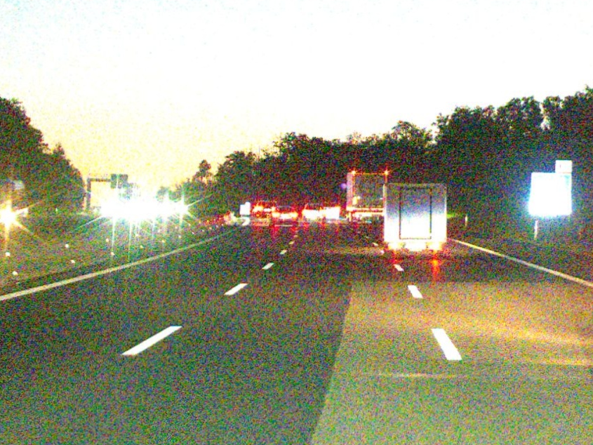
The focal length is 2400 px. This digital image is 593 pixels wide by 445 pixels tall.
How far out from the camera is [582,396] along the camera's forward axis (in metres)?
20.3

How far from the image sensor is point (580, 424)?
17544mm

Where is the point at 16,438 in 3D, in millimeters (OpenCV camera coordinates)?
(-1901, 1457, 16430)

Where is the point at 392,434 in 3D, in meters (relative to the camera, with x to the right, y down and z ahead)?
(0.67, 1.47, 16.73)

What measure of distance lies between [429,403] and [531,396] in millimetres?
1330

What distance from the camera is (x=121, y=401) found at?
1929 cm

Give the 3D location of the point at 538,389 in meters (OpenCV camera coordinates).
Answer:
(2.12, 1.45, 20.97)

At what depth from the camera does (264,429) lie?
56.5ft

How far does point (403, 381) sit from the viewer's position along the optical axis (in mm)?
21863

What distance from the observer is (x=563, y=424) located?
1754 centimetres

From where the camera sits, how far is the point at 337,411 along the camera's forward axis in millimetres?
18640

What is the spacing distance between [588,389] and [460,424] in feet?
12.7

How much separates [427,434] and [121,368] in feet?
23.5

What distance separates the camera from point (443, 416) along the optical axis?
18211 mm

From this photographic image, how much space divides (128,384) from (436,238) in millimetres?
51522

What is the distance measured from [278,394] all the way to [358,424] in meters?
2.99

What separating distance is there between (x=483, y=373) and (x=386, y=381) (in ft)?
5.23

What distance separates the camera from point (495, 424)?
17.5m
